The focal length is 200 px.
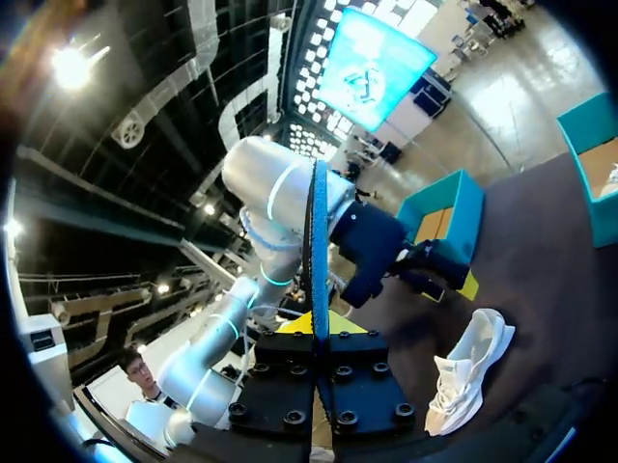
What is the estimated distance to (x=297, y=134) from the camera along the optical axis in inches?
283.17

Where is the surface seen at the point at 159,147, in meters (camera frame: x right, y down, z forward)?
(-3.775, -2.096, 3.233)

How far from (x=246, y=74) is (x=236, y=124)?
5.367ft

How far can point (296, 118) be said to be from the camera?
684.9 centimetres

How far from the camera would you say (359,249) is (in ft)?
0.724

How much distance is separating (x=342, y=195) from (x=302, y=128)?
8.018 m

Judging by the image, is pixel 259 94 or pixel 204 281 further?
pixel 204 281

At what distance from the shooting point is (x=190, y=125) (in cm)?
375.6

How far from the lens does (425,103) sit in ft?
13.172

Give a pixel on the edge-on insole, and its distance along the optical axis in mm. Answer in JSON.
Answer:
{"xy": [316, 242], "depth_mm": 88}

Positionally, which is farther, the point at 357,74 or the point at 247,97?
the point at 247,97

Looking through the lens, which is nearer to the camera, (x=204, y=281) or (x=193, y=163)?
(x=193, y=163)

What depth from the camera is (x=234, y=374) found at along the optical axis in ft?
8.692

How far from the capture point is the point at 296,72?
17.080 ft

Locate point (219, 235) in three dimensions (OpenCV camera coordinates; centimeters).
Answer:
(-399.6, -5.8, 720.1)

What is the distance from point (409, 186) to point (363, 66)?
9.402 feet

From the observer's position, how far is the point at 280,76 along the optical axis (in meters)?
5.165

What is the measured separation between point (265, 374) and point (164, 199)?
6.327 metres
